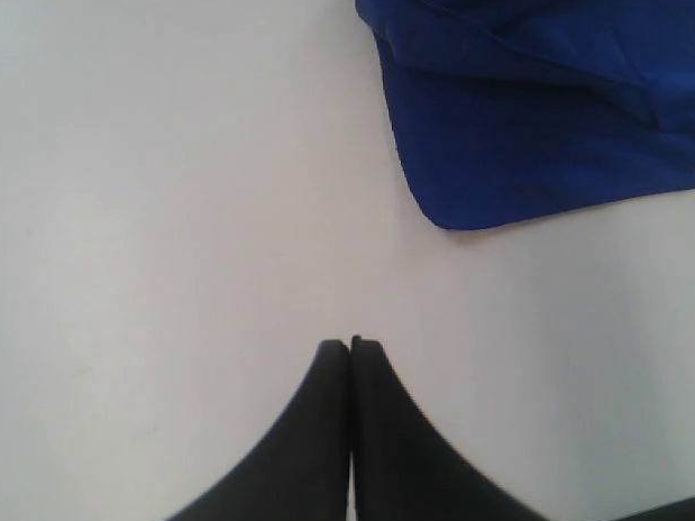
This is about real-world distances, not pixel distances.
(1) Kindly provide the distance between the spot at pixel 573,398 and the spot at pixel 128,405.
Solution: approx. 10.3 inches
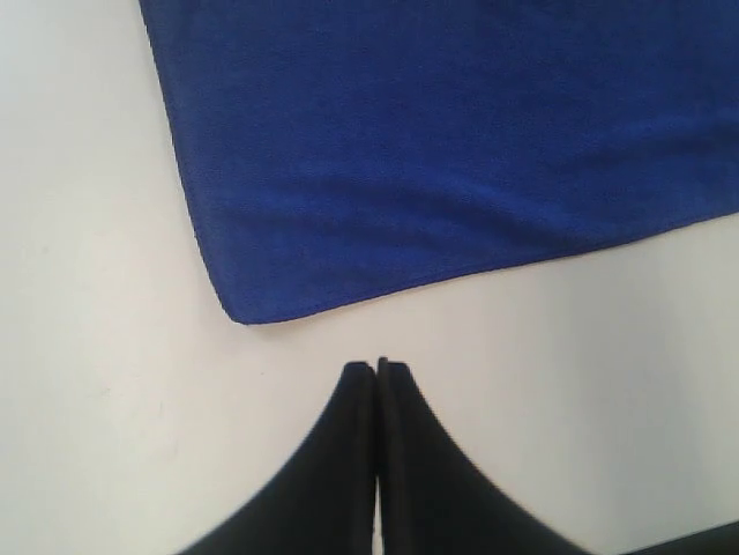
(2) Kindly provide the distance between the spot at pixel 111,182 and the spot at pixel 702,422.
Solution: approx. 14.8 inches
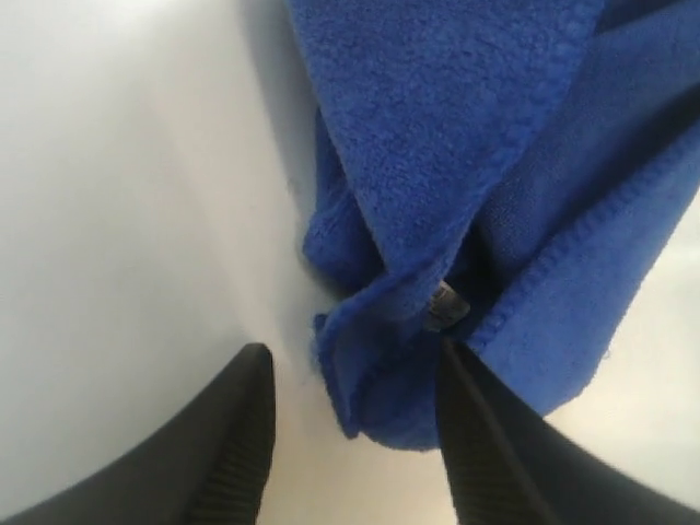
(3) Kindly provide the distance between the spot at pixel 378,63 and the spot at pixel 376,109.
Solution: approx. 0.4 inches
